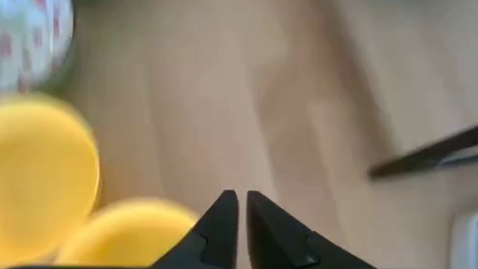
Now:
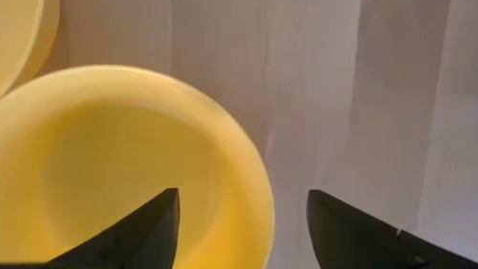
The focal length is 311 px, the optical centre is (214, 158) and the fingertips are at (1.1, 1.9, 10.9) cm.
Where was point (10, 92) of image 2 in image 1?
[88, 223]
